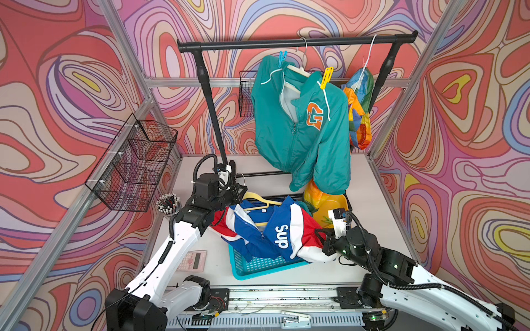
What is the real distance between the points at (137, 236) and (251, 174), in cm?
58.8
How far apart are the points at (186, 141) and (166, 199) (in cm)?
45.9
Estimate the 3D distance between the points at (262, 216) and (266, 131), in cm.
33.0
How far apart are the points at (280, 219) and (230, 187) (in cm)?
21.4
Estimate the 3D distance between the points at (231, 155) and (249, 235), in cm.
63.6
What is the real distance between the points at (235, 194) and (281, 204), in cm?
16.7
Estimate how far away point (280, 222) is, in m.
0.72
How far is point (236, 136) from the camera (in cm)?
116.6
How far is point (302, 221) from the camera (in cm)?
71.5
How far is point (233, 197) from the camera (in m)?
0.68
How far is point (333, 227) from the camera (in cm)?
63.5
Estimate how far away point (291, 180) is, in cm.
82.7
